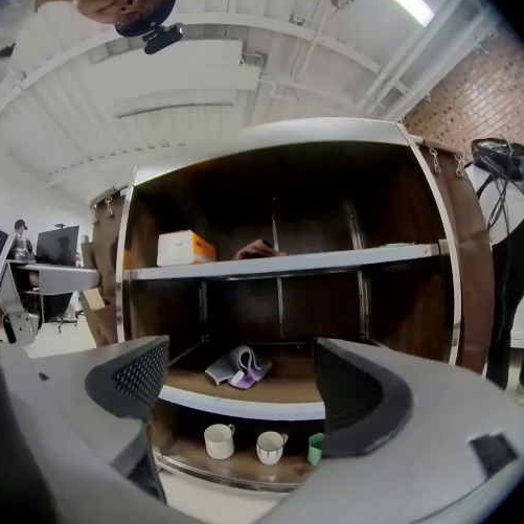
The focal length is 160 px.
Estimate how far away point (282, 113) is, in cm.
167.6
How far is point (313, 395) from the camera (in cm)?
25.5
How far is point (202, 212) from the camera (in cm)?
57.8
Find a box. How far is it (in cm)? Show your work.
Position in the image: (183, 246)
Edges: (184, 230), (187, 264)
Size in pixels = √((187 − 184)² + (264 − 230)²) = 34 px
Physical size ≈ 7.4 cm
Distance from the camera = focal length × physical size ÷ size in pixels = 160 × 7.4 ÷ 34 = 34.8 cm
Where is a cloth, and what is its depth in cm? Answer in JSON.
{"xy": [238, 364], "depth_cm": 35.2}
